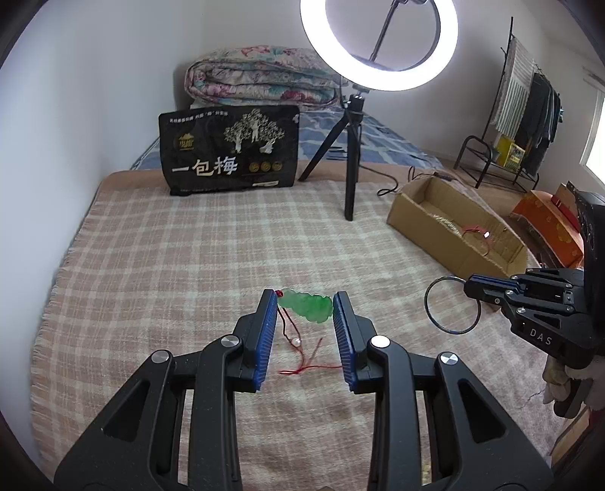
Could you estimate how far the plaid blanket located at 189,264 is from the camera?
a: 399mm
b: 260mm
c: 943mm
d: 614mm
b
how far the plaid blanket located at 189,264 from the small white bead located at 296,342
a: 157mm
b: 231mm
a
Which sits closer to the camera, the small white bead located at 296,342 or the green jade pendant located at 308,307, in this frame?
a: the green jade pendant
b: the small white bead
a
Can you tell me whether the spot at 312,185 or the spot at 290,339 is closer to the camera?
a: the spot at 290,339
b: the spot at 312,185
a
